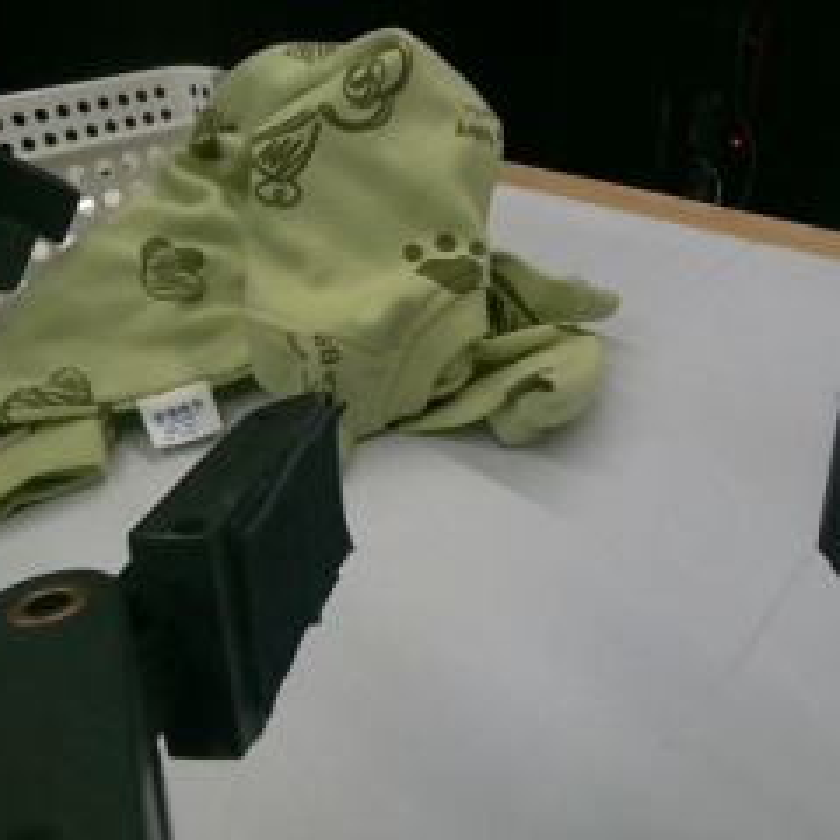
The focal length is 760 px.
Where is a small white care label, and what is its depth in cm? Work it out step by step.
Pixel: (183, 414)
Edges: (145, 426), (215, 405)
Apparent size = sqrt((215 - 145)^2 + (426 - 405)^2) = 73 px
Real size: about 2.5 cm
Distance = focal length * real size / apparent size = 760 * 2.5 / 73 = 26.0 cm
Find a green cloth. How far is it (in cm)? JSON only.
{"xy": [292, 267], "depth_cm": 26.5}
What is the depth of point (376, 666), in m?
0.20
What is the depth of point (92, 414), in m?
0.27
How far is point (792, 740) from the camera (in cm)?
18.0
